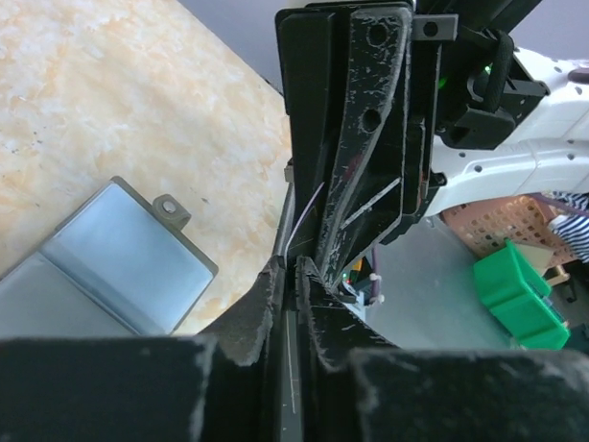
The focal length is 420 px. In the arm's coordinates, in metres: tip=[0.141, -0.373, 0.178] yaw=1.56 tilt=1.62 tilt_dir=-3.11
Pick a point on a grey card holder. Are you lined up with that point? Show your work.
Grey card holder: pixel (111, 279)
Spot straight below the gripper: (110, 398)
Offset right in the image ≈ -0.026 m
Offset up in the image ≈ 0.063 m
Image right, in the arm's axes = (cos(yaw), sin(yaw)) = (cos(1.56), sin(1.56)) = (0.011, 1.000)
Image up, in the arm's axes = (-sin(yaw), cos(yaw)) = (-1.000, 0.011)
Move = offset right · image right + offset up · image up = -0.026 · (0.011, 1.000) + 0.063 · (-1.000, 0.011) = (-0.063, -0.025) m
New position = tip + move = (0.141, -0.373) + (-0.063, -0.025) = (0.078, -0.398) m
Distance to move = √((-0.063)² + (-0.025)²) = 0.068 m
Lined up (within 0.02 m)? 0.068 ≥ 0.02, so no
